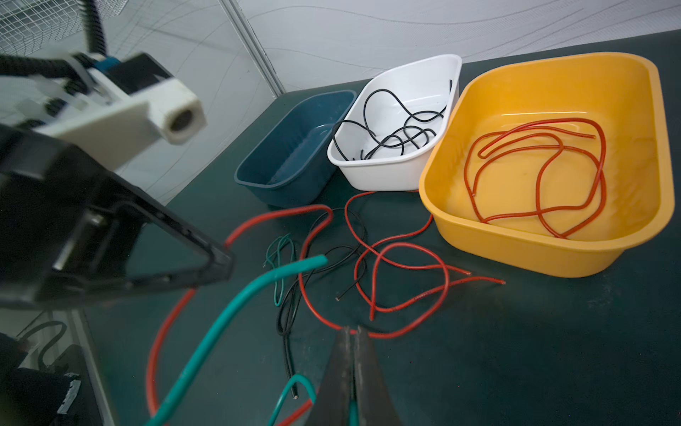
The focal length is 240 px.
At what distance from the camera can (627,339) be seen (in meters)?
0.162

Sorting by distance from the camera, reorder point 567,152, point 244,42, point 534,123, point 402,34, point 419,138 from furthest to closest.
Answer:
point 244,42
point 402,34
point 419,138
point 534,123
point 567,152

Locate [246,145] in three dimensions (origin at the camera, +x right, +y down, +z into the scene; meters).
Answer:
(-0.291, -0.157, 0.662)

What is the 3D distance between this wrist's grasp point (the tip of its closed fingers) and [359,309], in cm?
16.2

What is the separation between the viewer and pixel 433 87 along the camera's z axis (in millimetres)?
425

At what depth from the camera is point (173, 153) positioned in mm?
634

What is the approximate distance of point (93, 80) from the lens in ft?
0.434

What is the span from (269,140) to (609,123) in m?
0.494

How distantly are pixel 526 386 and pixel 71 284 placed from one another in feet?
0.896

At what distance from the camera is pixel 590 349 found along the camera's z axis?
0.166 m

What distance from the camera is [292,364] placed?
0.238 m

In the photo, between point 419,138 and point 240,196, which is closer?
point 419,138

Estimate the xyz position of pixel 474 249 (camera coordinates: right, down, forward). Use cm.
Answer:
(11.5, 3.8, 22.2)

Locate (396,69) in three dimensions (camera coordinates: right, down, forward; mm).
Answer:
(82, -231, 433)

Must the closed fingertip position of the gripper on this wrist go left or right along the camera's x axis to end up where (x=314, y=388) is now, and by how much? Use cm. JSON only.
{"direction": "left", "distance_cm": 3.3}

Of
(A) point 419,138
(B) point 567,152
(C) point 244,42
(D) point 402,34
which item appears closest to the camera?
(B) point 567,152

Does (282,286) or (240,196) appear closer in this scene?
(282,286)

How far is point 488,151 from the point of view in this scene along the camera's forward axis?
0.311 meters

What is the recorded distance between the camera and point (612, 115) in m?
0.260

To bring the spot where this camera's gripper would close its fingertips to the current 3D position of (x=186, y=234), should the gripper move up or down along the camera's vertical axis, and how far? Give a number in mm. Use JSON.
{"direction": "up", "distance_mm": 35}

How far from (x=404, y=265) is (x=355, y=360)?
0.632ft

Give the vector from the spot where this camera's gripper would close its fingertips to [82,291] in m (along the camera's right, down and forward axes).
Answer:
(-0.126, -0.012, 0.017)

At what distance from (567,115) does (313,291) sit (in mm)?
373

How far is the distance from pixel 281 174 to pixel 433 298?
361mm

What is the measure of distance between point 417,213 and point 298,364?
0.201 meters

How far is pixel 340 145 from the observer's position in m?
0.367
